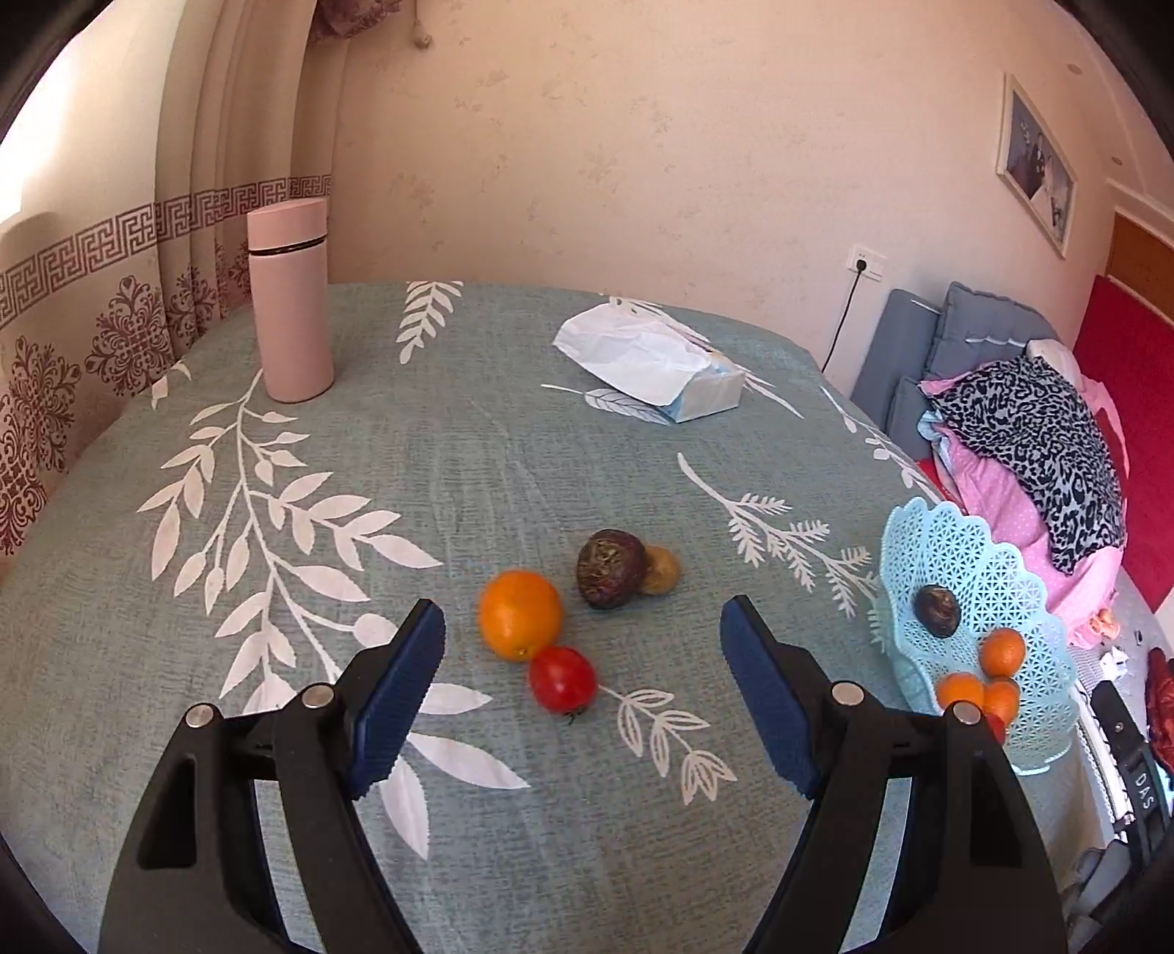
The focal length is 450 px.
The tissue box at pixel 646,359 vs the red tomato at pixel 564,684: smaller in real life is the red tomato.
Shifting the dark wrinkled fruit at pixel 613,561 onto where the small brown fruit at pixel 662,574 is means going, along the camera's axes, 26 mm right, 9 mm down and 13 mm forward.
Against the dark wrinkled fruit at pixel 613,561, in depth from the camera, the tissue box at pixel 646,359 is farther.
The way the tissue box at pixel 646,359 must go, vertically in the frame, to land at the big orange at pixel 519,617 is down.
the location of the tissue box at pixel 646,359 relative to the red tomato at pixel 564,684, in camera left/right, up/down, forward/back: 59 mm right, 182 mm up and 189 mm forward
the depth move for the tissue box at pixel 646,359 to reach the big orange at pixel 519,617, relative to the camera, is closer
